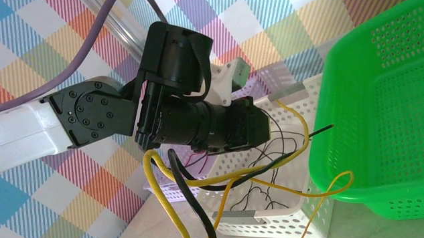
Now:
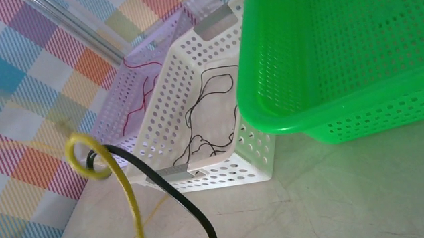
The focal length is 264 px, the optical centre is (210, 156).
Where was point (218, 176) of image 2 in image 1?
[277, 227]
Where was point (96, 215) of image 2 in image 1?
out of view
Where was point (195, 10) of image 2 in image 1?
[267, 78]
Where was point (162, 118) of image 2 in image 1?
[228, 166]
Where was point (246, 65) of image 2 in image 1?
[318, 138]
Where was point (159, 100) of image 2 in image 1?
hidden
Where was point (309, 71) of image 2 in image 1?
[371, 150]
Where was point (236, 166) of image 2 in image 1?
[298, 221]
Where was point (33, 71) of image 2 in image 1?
hidden
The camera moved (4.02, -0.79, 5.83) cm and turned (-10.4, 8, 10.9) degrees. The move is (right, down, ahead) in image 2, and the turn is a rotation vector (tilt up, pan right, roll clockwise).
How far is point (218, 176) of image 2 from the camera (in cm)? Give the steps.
In image 1: (277, 227)
Lens distortion: small
With the camera's turn undone = (277, 227) rotated by (10.4, -8, -10.9) degrees = (245, 167)
Shift in x = 245 - 218 = 27 px
Pixels from centre = 245 - 210 = 35 px
Depth = (focal length · move right - pixels from centre · move ahead) / shift = (264 · 4.02 - 35 · 5.83) / 27 = (1061.28 - 204.05) / 27 = 857.23 / 27 = 31.7 cm
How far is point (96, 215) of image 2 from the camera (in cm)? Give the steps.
In image 1: out of view, so can't triangulate
Depth ≈ 58.9 cm
